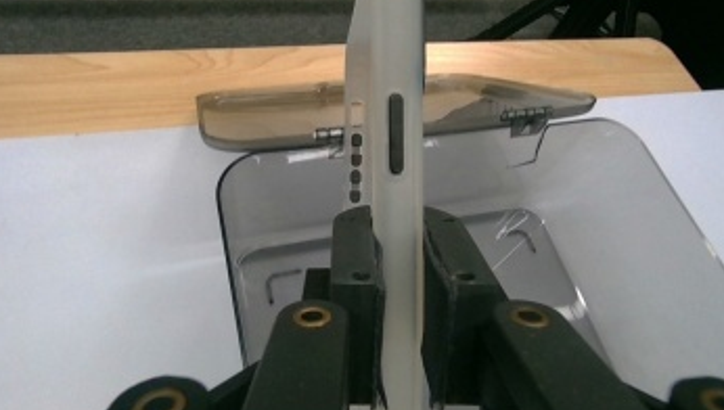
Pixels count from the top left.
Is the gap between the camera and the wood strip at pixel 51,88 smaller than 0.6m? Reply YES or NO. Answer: YES
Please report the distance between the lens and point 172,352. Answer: 0.242m
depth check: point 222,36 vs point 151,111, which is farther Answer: point 222,36
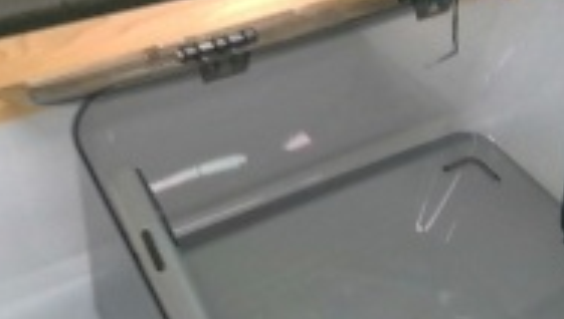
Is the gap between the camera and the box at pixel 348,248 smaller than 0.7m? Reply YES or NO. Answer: YES
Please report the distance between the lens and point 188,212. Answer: 0.304m
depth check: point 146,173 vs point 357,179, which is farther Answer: point 357,179
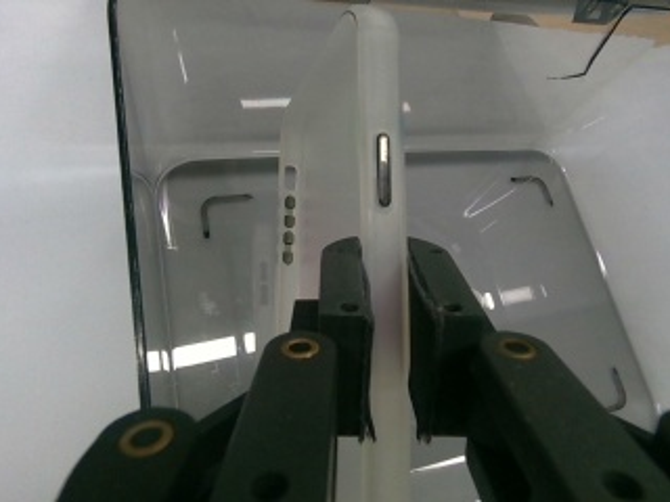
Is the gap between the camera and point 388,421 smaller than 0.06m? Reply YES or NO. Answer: NO
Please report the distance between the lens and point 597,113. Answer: 0.234m
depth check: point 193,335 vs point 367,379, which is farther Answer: point 193,335
